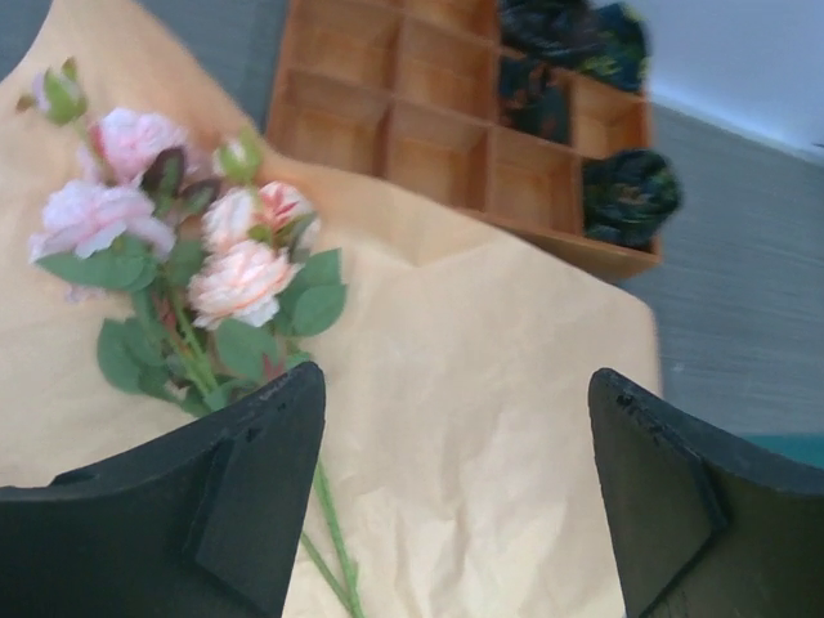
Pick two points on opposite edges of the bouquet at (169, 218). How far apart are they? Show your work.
True size: about 13.2 cm
Edges: (68, 283), (261, 160)
Size in pixels = sqrt((261 - 68)^2 + (283 - 160)^2) = 229 px
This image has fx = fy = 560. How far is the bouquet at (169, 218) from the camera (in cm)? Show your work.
Depth = focal length * true size / size in pixels = 560 * 13.2 / 229 = 32.3 cm
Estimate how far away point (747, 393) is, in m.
0.568
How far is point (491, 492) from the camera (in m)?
0.399
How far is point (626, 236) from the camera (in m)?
0.479
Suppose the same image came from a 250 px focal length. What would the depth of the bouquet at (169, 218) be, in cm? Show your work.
Depth = focal length * true size / size in pixels = 250 * 13.2 / 229 = 14.4 cm
